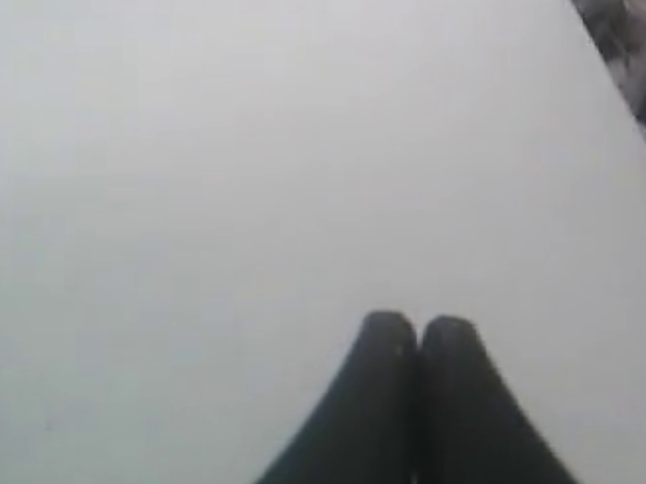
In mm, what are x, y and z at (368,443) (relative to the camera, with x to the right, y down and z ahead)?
(4, 18, 88)

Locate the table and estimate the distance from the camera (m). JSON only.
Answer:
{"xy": [87, 192], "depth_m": 0.433}

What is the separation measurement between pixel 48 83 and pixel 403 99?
6.44 inches

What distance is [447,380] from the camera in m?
0.100

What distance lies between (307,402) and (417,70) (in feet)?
0.545

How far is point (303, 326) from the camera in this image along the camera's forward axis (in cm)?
40.3

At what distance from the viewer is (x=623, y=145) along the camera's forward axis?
0.436 meters

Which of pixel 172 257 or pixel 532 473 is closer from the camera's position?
pixel 532 473

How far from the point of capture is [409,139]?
0.441 metres

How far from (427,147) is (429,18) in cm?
7.5

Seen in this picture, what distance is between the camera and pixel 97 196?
17.02 inches

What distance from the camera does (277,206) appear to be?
42.8cm

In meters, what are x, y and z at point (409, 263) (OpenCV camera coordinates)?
(0.037, 0.009, 0.414)

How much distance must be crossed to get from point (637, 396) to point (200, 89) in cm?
23.5

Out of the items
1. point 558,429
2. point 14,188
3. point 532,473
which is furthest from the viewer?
point 14,188

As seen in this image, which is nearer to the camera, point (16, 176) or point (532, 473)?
point (532, 473)

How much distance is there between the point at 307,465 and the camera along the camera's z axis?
0.280 ft

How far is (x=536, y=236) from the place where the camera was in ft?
1.370
